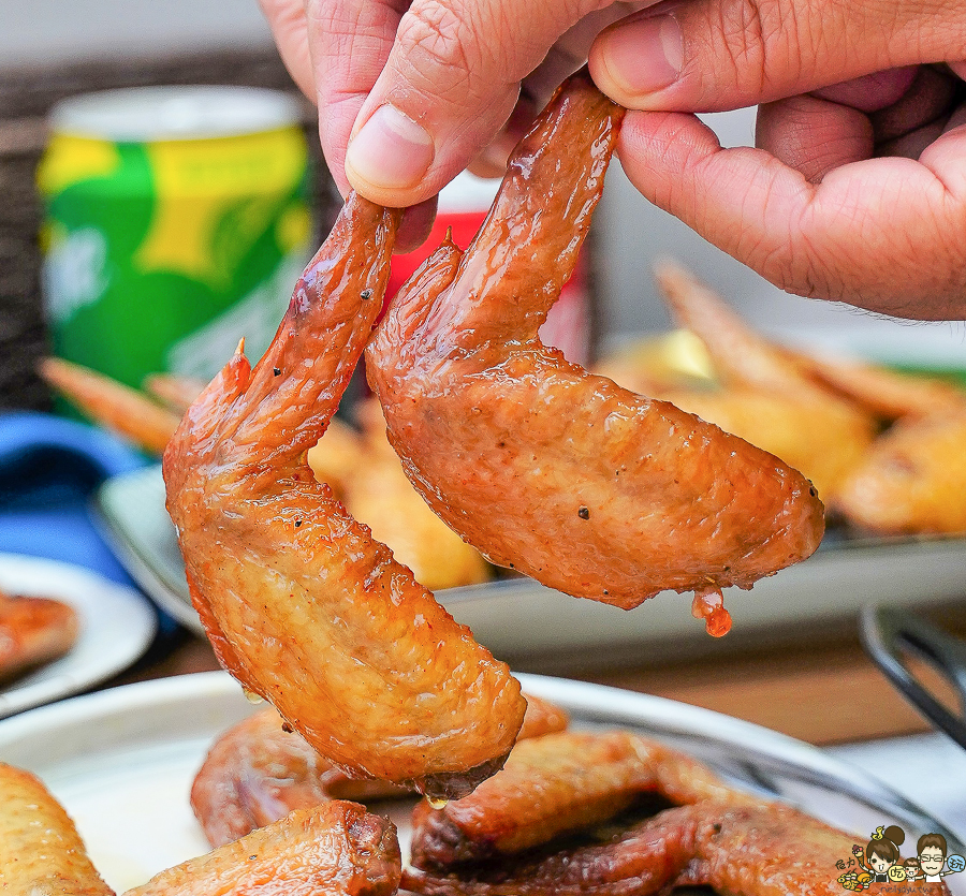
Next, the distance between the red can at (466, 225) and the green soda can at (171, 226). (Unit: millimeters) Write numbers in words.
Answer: eighty-three millimetres
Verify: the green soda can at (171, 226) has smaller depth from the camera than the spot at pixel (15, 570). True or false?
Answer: false
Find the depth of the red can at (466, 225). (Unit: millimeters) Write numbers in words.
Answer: four hundred seventy-eight millimetres
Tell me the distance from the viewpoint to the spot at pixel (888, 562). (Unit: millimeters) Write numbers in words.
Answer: three hundred ninety-six millimetres
